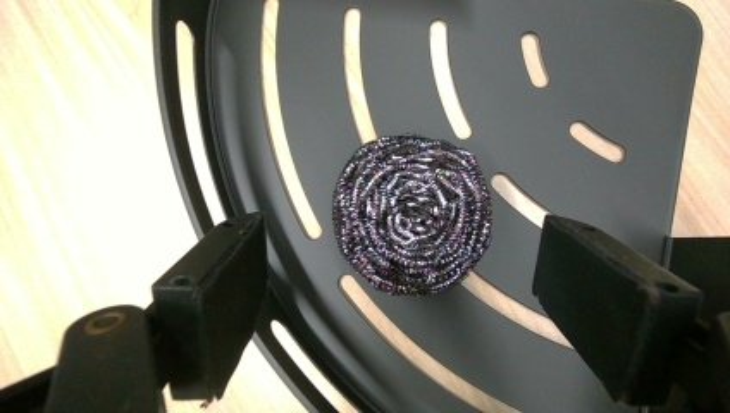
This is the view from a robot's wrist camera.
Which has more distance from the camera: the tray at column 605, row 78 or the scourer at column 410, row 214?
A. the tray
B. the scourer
A. the tray

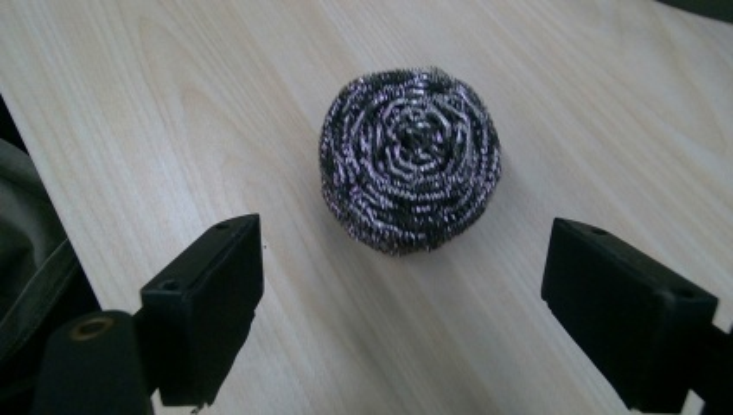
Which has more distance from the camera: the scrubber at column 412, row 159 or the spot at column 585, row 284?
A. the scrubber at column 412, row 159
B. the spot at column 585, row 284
A. the scrubber at column 412, row 159

